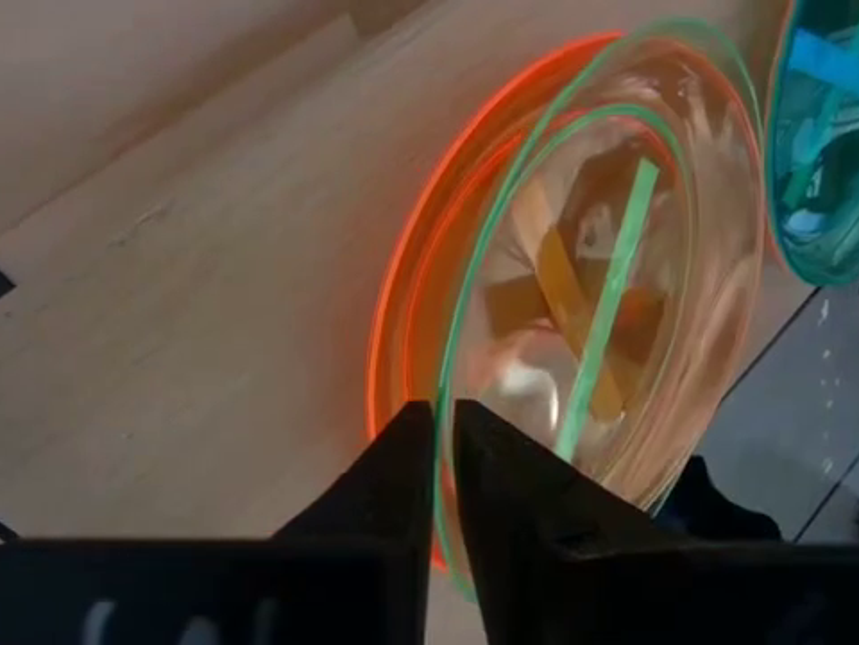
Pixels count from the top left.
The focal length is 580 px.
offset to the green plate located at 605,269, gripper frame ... right by 50 mm, up by 14 mm and forward by 67 mm
